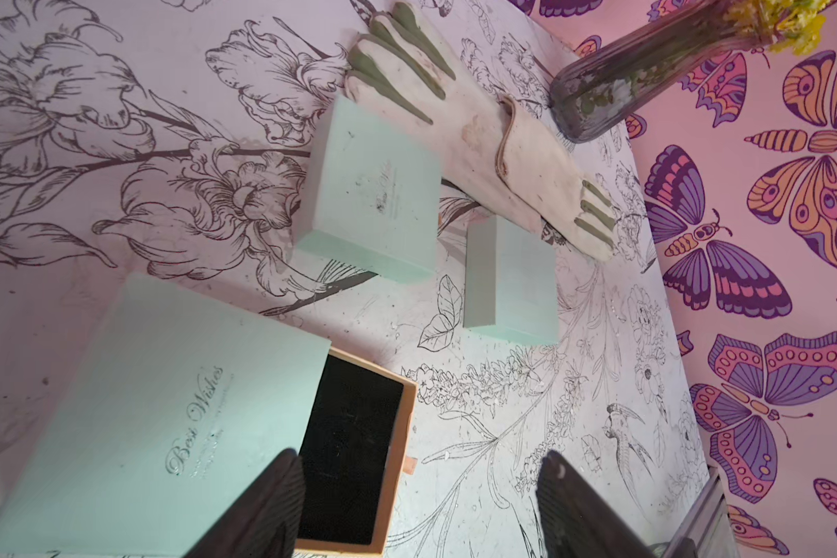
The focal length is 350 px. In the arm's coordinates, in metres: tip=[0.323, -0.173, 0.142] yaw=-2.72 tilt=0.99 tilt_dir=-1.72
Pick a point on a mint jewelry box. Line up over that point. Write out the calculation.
Mint jewelry box: pixel (203, 387)
Going straight down, the gripper lands at: (296, 438)
Offset right in the picture ≈ -0.042 m
Offset up in the picture ≈ 0.022 m
Picture right, in the arm's axes = (cos(yaw), sin(yaw)) = (cos(-2.72), sin(-2.72)) = (-0.912, -0.409)
Picture up, in the arm's axes = (-sin(yaw), cos(yaw)) = (0.409, -0.912)
Move = offset right × picture right + offset up × picture up = -0.042 × (-0.912, -0.409) + 0.022 × (0.409, -0.912) = (0.047, -0.003) m
Goal = tip + move = (0.323, -0.173) + (0.047, -0.003) = (0.370, -0.176) m
Length of the move = √(0.047² + (-0.003)²) = 0.047 m
Lined up before the move (within 0.02 m)? 0.047 ≥ 0.02, so no
